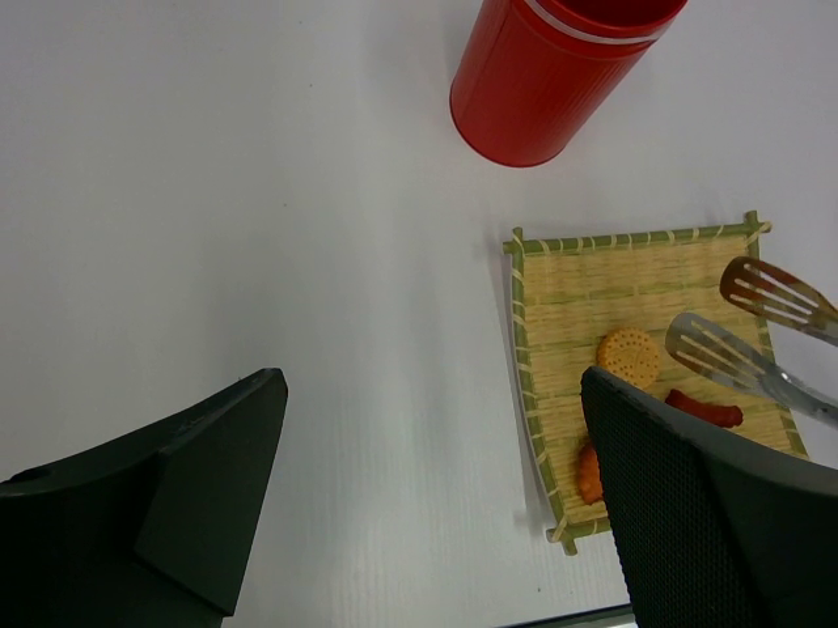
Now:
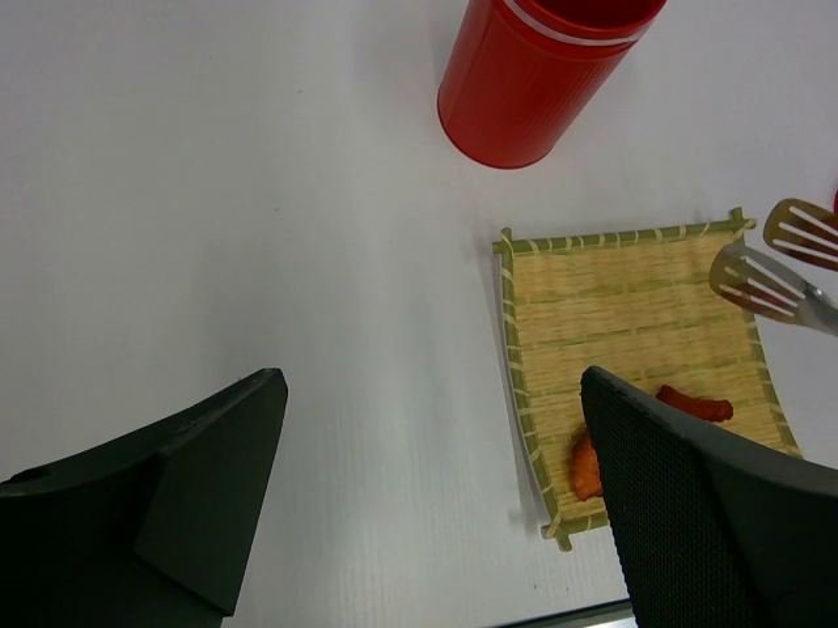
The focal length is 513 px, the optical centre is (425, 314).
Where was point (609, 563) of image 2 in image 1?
[614, 567]
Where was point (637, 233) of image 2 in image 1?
[649, 235]
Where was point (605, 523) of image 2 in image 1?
[608, 526]
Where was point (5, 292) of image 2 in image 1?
[13, 284]
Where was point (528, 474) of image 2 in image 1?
[534, 476]
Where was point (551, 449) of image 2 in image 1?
[558, 452]
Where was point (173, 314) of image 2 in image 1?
[180, 309]
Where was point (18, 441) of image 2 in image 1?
[25, 434]
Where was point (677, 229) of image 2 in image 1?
[690, 232]
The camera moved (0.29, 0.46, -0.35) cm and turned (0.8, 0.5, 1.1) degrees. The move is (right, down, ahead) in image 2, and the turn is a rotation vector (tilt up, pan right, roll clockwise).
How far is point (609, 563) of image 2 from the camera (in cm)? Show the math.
Match in image 1: (614, 567)
Lens distortion: small
Without the rotation = (614, 567) rotated by (-0.8, -0.5, -1.1) degrees = (615, 571)
Shift in y = 571 - 563 = 8 px, too small to triangulate
Depth: about 35.7 cm
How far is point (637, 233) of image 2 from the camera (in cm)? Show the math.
Match in image 1: (649, 235)
Lens distortion: small
Without the rotation = (649, 235) rotated by (-0.8, -0.5, -1.1) degrees = (642, 238)
Shift in x = 642 - 637 = 5 px, too small to triangulate
Depth: about 40.3 cm
